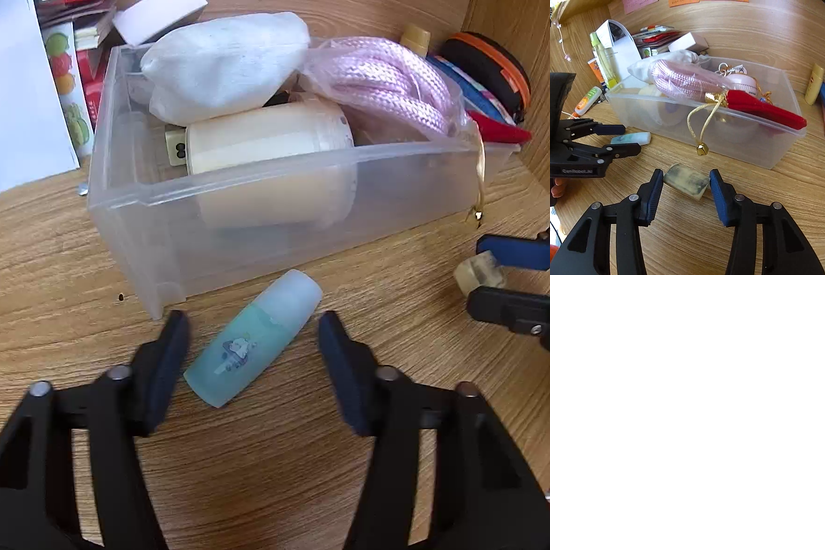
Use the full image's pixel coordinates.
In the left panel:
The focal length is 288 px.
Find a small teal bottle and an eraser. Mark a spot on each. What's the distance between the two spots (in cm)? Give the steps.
Small teal bottle: at (254, 345), depth ≈ 10.8 cm
Eraser: at (479, 270), depth ≈ 11.0 cm
Offset in the image plane ≈ 11.4 cm
Depth offset = 11.0 − 10.8 = 0.2 cm
Straight-line distance = √(offset in the image plane² + depth offset²) = √(11.4² + 0.2²) = 11.4 cm
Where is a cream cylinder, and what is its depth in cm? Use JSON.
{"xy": [262, 134], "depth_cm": 10.7}
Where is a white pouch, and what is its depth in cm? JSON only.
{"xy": [227, 64], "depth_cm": 8.7}
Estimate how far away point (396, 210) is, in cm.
13.4
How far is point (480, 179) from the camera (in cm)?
10.3
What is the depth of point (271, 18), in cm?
9.5
